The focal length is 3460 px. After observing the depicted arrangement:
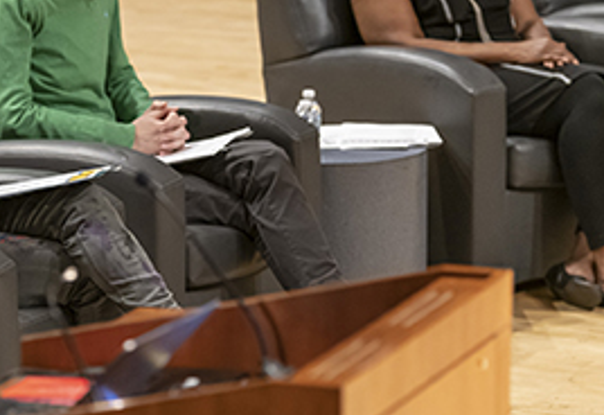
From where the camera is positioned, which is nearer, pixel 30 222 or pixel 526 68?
pixel 30 222

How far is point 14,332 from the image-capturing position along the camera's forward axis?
5918mm

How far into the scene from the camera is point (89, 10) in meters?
7.29

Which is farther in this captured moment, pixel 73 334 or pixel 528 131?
pixel 528 131

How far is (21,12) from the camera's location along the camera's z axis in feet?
23.3

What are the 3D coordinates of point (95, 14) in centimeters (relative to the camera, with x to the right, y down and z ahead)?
(-44, -41, 733)

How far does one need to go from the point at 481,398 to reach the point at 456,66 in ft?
17.0

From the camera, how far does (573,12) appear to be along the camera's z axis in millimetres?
9100

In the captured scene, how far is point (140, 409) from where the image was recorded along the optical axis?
101 inches

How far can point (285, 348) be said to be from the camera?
10.2 feet

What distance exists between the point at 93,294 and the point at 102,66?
0.98 m

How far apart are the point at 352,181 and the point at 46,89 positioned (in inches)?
34.1

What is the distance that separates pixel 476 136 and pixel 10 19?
145cm

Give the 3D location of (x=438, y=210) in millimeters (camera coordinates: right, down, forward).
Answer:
(323, 8, 8232)

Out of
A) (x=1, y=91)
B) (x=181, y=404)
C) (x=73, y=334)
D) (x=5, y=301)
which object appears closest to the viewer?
(x=181, y=404)

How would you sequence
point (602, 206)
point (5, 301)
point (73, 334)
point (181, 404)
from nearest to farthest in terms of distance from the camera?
1. point (181, 404)
2. point (73, 334)
3. point (5, 301)
4. point (602, 206)

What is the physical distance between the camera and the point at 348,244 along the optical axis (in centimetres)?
792

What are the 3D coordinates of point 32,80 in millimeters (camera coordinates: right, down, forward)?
(-566, -268, 7266)

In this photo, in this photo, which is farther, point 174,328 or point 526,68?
point 526,68

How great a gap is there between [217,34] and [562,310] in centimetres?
529

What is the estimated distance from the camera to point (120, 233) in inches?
256

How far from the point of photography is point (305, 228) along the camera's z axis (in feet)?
23.6

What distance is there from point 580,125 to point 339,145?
2.00 feet
